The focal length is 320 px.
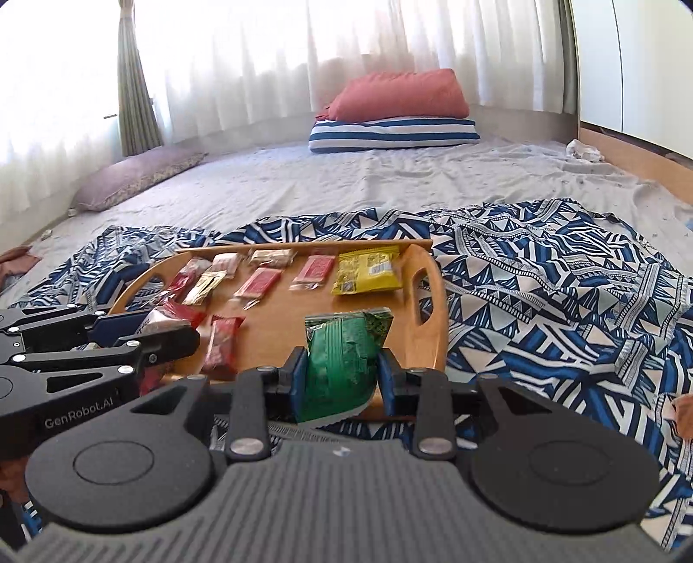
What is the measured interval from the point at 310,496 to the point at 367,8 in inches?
66.21

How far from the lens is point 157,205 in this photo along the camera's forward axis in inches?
34.25

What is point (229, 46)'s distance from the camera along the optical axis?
4.105ft

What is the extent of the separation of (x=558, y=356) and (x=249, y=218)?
568mm

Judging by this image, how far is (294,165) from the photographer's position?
1030mm

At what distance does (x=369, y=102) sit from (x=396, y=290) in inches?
40.00

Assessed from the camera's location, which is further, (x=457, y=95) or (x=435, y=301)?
(x=457, y=95)

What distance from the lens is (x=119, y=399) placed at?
9.6 centimetres

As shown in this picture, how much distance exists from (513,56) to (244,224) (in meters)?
1.481

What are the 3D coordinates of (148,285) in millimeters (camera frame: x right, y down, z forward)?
(-262, 12, 380)

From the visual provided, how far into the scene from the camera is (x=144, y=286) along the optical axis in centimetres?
37.3

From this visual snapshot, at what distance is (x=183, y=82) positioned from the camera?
136.0cm

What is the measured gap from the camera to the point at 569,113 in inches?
46.12

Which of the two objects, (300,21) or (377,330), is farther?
(300,21)

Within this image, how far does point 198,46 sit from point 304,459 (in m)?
1.866

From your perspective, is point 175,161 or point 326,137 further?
point 175,161

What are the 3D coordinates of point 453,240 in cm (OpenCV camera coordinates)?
(15.4, -5.0, 43.2)

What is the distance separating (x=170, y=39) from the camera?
1.216m

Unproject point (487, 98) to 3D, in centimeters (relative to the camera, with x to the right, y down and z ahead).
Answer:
(68.9, -84.6, 126.1)

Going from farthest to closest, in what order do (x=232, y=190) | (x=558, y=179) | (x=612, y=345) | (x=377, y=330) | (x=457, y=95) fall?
1. (x=457, y=95)
2. (x=232, y=190)
3. (x=558, y=179)
4. (x=612, y=345)
5. (x=377, y=330)

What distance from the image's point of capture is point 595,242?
399 mm

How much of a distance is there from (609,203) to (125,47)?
6.929 feet

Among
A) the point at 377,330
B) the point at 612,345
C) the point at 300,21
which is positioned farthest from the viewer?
the point at 300,21
